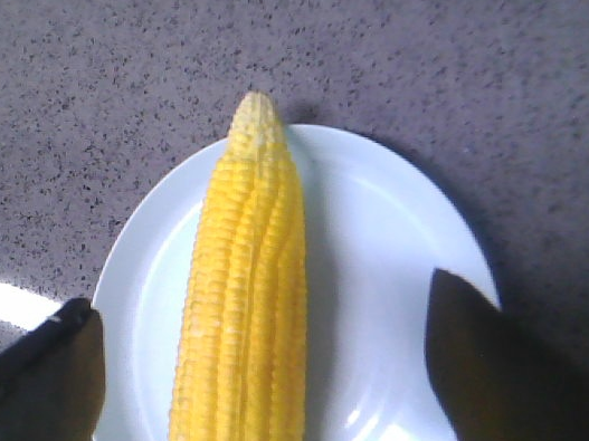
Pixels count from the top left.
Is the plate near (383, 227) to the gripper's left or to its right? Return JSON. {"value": "right"}
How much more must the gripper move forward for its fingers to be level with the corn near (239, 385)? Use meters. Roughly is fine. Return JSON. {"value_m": 0.06}
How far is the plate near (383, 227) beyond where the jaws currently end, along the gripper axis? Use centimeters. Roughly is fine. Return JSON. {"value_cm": 10}
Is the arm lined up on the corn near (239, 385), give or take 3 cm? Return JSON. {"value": false}
